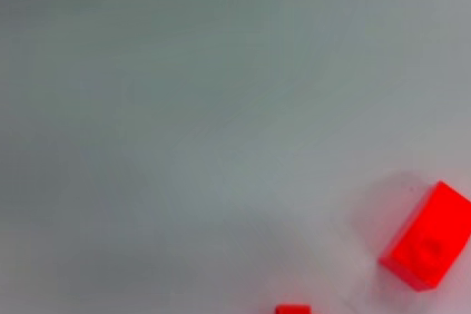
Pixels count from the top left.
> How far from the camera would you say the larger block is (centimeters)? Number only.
20.5
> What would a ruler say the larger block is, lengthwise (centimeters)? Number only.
3.2
